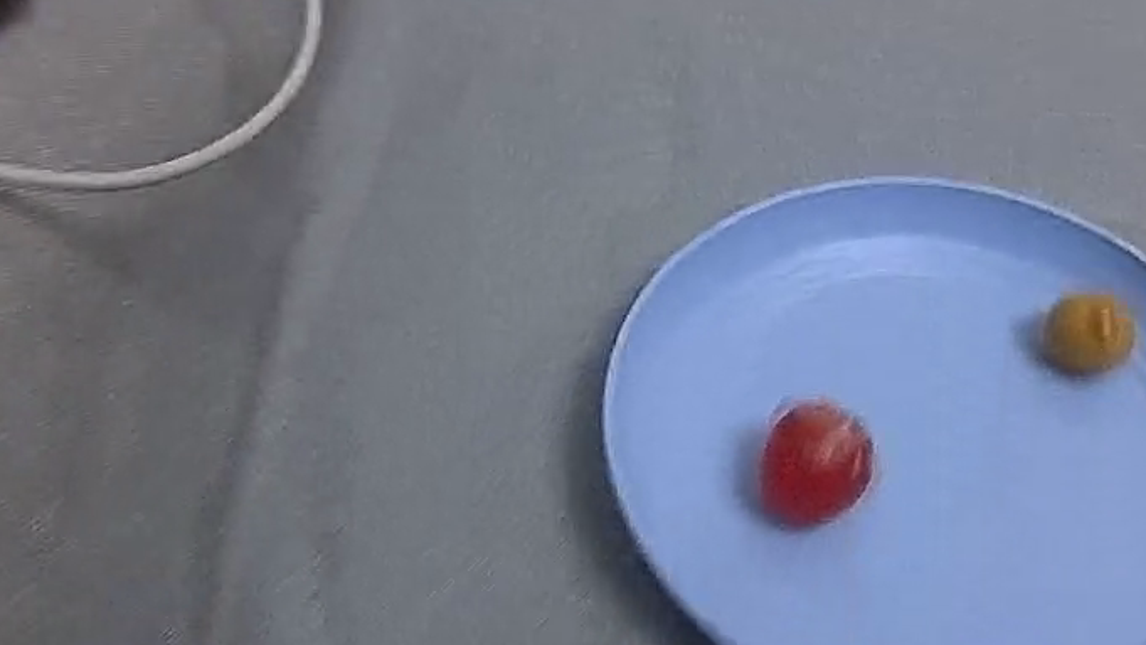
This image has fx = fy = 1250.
Toward the red fruit at pixel (815,462), the yellow-brown fruit at pixel (1089,332) must move in the image in this vertical direction: down.
Carrying the red fruit at pixel (815,462) to the yellow-brown fruit at pixel (1089,332) means a horizontal move to the right in the frame.
